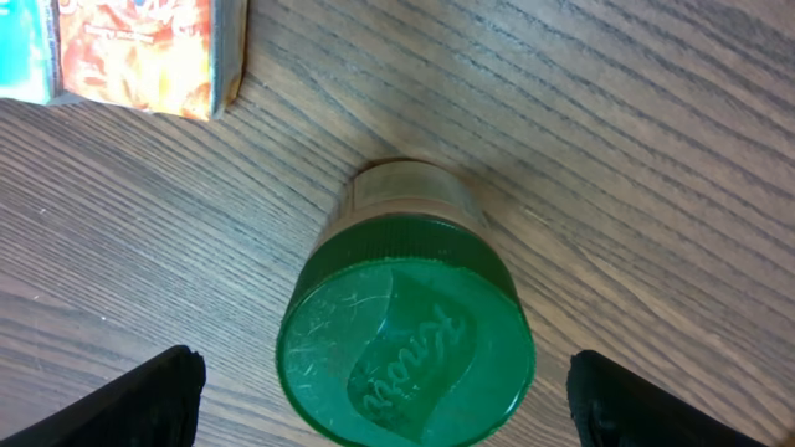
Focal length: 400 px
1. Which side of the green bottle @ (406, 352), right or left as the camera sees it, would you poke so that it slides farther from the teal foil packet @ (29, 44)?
left
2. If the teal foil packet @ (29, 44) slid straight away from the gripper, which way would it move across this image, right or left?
left
